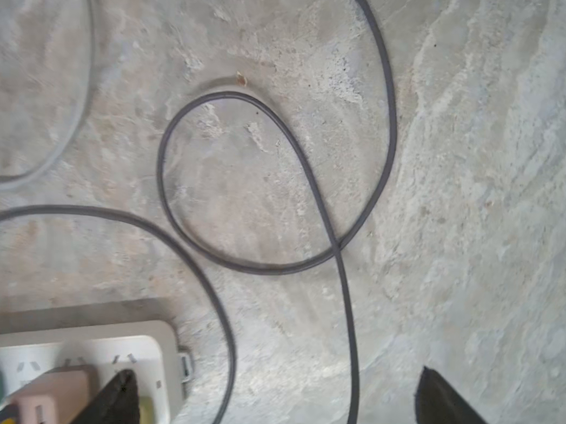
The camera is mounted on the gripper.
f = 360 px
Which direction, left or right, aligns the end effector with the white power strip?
Left.

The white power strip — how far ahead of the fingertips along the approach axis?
13.0 centimetres.

